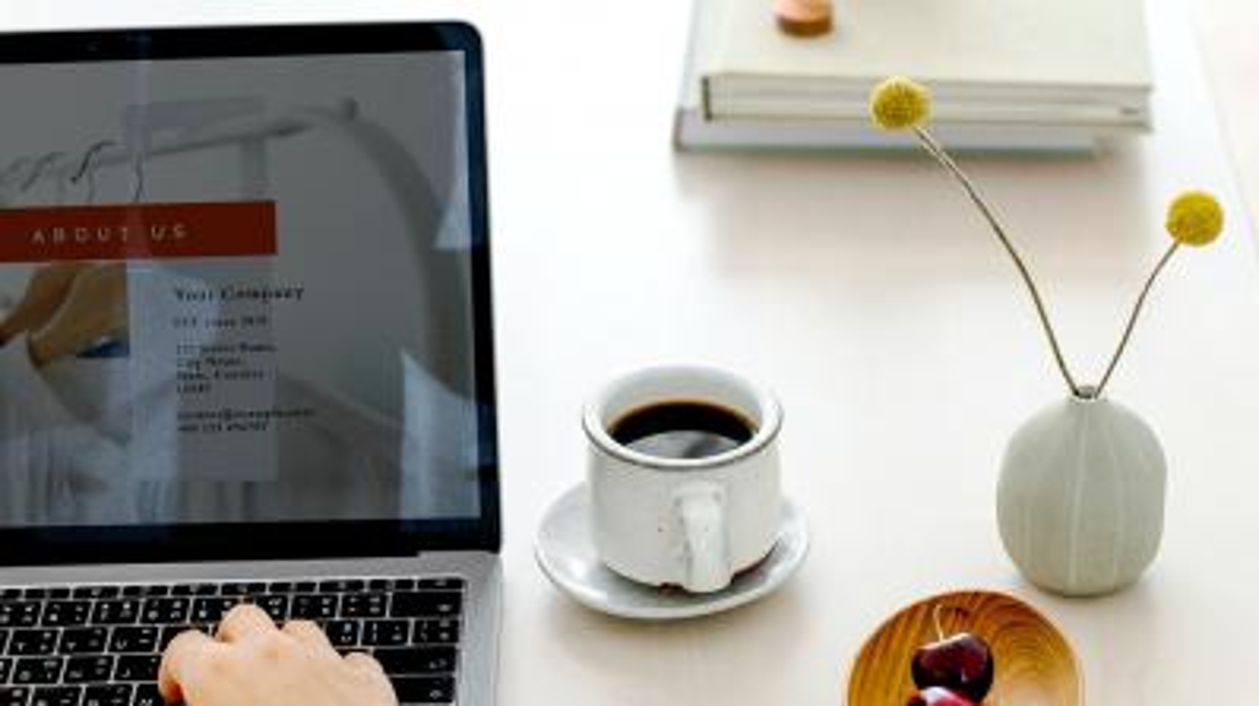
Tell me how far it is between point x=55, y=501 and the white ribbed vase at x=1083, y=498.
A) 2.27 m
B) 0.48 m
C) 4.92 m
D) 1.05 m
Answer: B
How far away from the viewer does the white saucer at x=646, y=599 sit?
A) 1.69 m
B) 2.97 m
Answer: A
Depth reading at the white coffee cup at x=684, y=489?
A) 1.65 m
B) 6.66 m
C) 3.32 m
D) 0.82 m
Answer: A
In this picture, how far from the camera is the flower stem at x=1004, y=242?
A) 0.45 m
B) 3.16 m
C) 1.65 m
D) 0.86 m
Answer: C
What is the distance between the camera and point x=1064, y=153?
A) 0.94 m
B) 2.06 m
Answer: B
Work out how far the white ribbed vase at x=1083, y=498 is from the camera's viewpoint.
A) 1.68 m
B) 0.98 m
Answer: A
